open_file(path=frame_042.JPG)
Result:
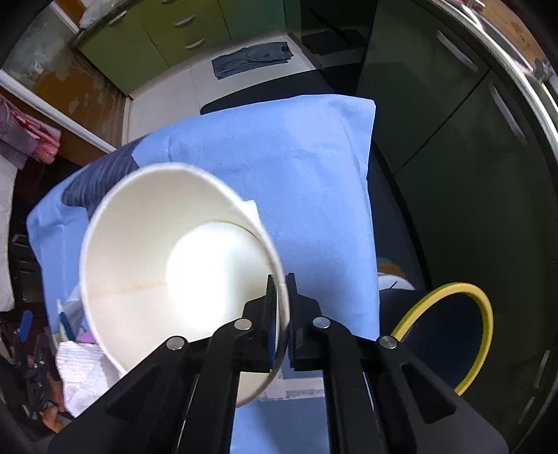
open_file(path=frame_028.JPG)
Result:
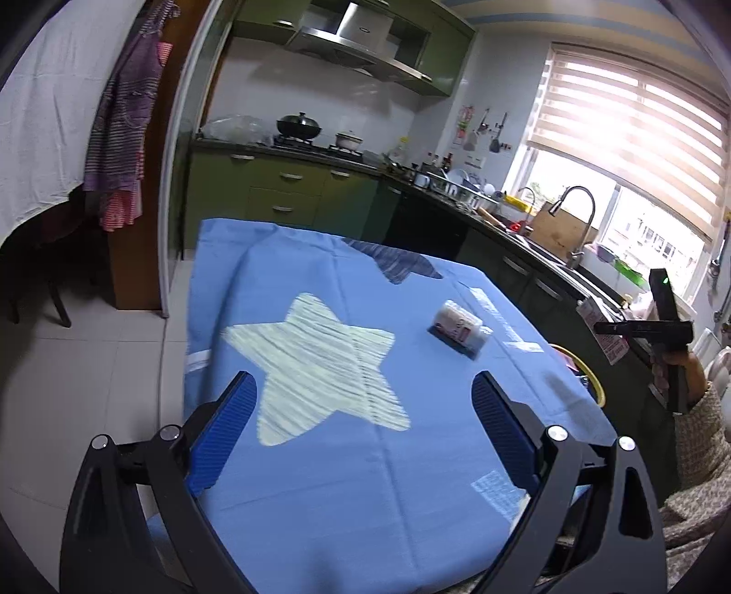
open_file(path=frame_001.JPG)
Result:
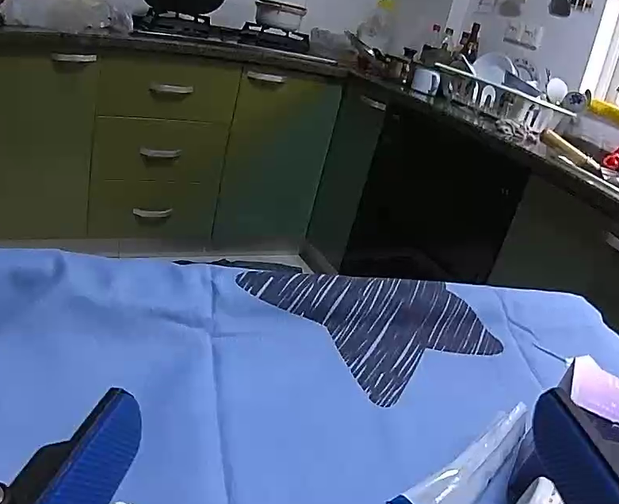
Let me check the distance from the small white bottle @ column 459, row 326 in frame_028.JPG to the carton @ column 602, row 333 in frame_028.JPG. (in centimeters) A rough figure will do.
24 centimeters
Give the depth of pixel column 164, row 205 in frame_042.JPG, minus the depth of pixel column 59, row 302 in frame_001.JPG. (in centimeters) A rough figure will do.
-17 centimeters
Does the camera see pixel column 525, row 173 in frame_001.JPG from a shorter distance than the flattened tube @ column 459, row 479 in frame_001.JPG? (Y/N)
N
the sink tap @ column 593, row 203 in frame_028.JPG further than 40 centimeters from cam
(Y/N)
Y
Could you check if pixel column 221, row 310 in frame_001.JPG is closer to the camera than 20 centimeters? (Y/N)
N
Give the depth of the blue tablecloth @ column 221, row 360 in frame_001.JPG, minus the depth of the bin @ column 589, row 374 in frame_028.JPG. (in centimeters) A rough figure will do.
-26 centimeters
